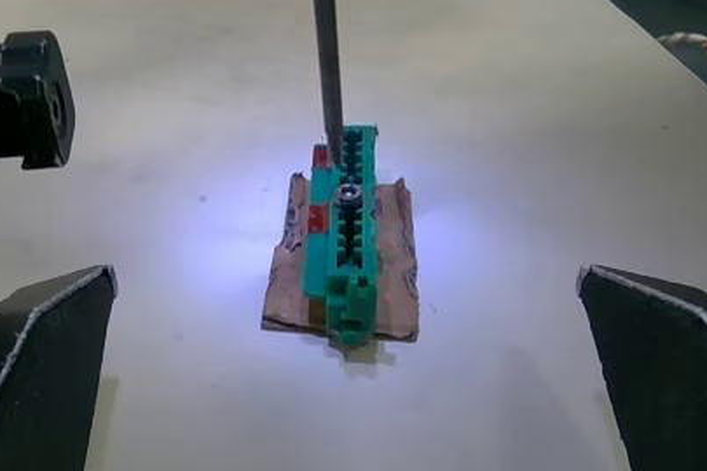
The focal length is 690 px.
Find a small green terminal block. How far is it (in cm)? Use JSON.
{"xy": [339, 274], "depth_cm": 11.6}
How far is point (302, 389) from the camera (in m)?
0.117
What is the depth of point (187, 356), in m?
0.123
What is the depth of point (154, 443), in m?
0.111
